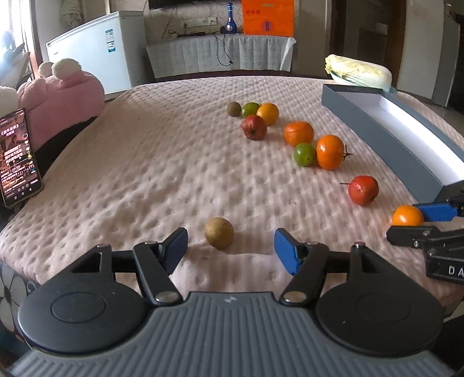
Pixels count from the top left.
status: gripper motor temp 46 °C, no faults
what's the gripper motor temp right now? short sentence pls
The gripper motor is at 46 °C.
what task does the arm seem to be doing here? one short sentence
It seems to be picking up small fruit-like items from a table.
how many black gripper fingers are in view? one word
Two
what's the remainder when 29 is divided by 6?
remainder of 5
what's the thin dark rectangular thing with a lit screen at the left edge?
a phone or handset
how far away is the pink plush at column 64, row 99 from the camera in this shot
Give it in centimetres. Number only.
28.1
